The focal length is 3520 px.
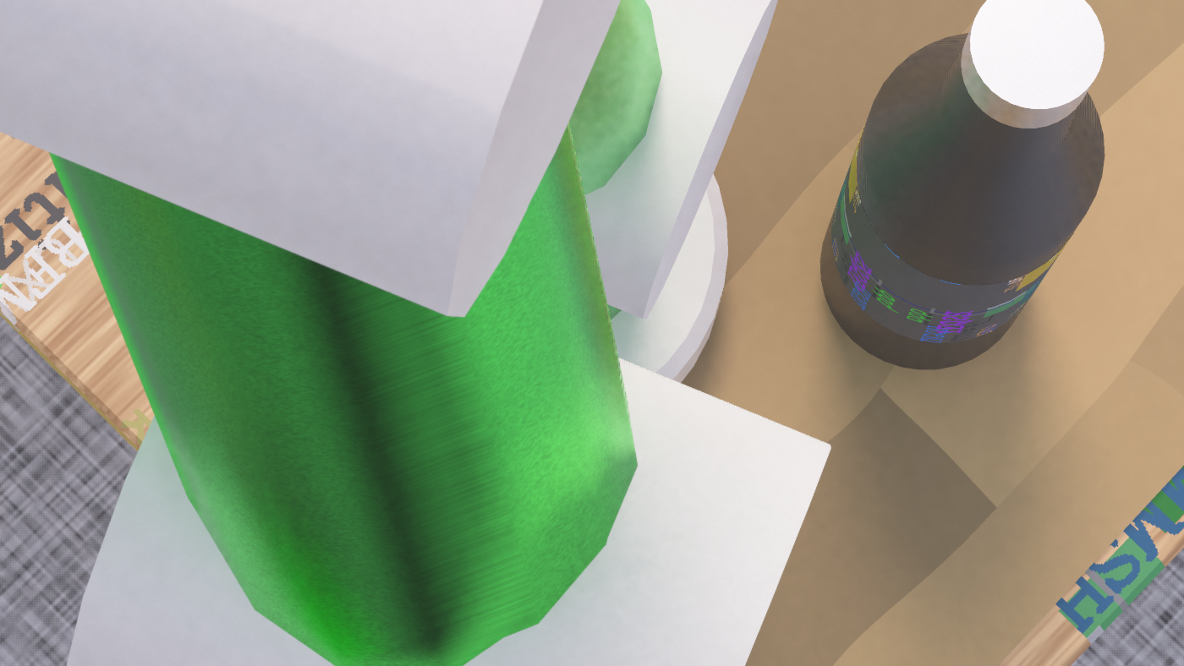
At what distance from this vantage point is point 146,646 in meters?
0.50

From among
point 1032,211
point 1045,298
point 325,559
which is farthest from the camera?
point 1045,298

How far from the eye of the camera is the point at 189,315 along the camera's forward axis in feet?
1.41

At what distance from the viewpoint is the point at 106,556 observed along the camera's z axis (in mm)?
498

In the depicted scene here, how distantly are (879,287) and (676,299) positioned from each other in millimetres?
65

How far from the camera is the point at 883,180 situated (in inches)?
34.17

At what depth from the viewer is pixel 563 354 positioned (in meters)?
0.46

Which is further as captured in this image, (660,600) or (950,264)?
(950,264)

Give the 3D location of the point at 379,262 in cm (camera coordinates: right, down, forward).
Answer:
(-2.3, -0.8, 38.7)

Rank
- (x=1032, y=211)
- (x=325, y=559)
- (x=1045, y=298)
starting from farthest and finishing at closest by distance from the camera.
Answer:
(x=1045, y=298) > (x=1032, y=211) > (x=325, y=559)

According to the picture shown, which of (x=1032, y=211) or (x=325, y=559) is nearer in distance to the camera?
(x=325, y=559)

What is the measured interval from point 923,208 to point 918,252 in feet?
0.07

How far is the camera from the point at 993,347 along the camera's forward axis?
3.303 feet

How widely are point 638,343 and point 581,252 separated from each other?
513mm

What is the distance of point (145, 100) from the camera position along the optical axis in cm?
37.6

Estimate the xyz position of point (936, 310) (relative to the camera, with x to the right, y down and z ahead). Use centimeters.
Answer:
(9.1, -0.6, 92.6)

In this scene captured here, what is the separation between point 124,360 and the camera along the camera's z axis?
1.00 metres

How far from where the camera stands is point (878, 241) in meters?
0.90

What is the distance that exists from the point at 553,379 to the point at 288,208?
0.08 metres

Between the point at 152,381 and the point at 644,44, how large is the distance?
0.841ft

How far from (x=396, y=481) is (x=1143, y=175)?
596 mm

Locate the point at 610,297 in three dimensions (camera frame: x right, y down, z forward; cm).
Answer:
(0.4, -0.8, 79.9)
